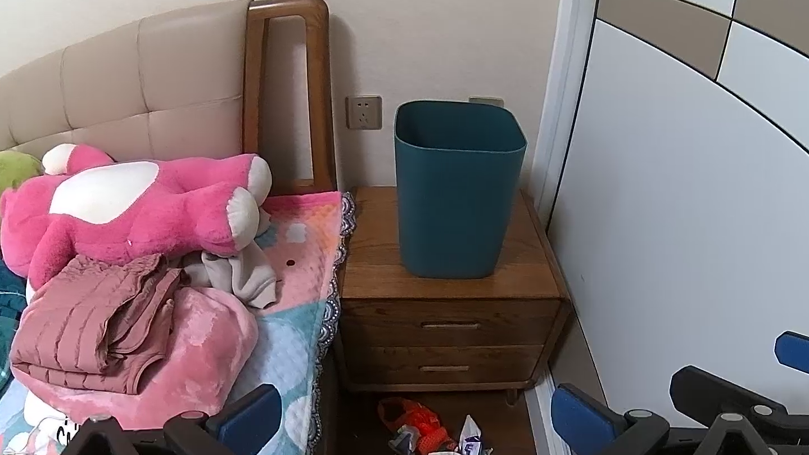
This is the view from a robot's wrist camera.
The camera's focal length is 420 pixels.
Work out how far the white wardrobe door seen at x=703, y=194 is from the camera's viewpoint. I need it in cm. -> 48.4cm
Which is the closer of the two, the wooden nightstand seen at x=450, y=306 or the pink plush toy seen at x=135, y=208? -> The pink plush toy
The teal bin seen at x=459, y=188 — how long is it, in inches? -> 14.2in
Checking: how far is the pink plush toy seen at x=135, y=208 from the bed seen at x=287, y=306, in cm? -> 35.3cm
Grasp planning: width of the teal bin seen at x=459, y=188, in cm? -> 21.2cm
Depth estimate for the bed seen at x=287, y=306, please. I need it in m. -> 0.761m
